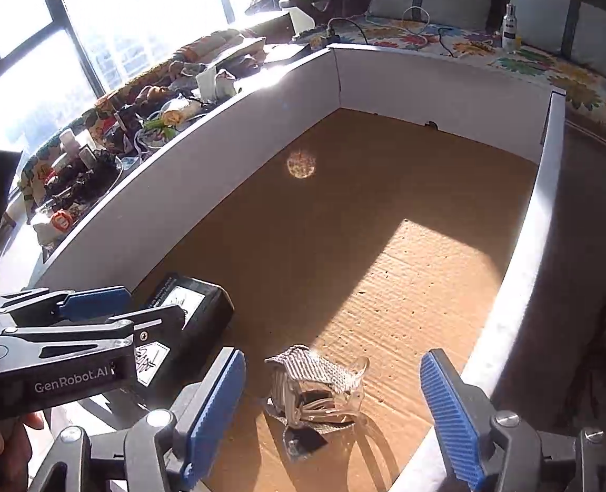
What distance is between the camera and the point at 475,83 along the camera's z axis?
28.4 cm

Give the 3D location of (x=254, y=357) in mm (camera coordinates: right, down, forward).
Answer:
(-37, 82, 230)

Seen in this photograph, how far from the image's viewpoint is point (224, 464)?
0.593ft

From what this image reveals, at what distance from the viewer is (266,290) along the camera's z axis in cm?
26.5

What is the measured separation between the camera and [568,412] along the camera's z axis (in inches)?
5.74

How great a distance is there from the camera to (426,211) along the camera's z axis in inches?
11.02

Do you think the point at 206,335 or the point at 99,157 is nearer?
the point at 206,335

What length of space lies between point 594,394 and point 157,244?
0.415 metres

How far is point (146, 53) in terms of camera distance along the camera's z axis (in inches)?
92.04

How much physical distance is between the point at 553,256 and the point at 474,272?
8.8cm

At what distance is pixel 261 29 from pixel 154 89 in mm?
598

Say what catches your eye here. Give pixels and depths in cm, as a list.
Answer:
- bottle (511, 27): 67.4 cm

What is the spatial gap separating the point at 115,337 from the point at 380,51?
0.397m

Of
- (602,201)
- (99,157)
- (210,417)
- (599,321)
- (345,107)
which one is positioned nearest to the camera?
(210,417)

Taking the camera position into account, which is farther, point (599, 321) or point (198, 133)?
point (198, 133)

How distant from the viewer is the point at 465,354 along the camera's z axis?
0.631 feet

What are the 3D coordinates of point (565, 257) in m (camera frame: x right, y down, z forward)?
(0.235, 0.006, 0.222)

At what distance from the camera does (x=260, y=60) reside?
90.3cm
